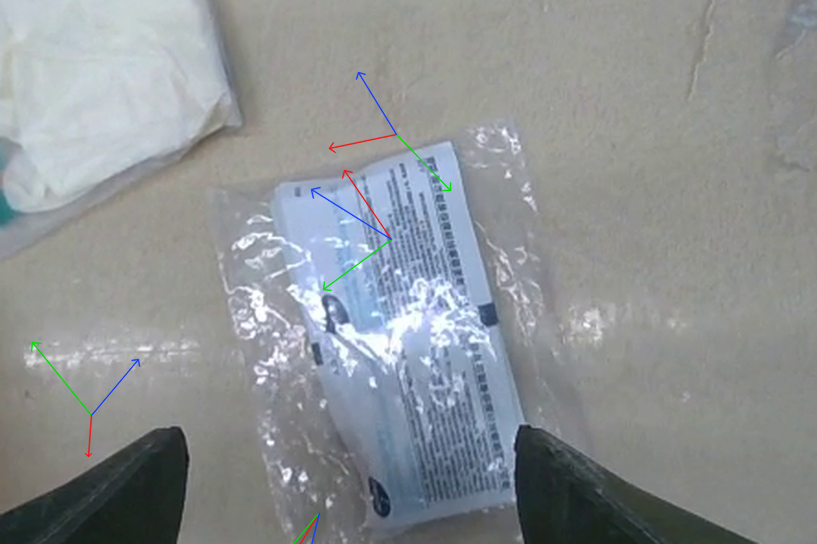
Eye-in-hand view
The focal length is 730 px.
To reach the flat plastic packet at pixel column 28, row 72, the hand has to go left.
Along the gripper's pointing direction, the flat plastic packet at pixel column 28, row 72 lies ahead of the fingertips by 118 millimetres.
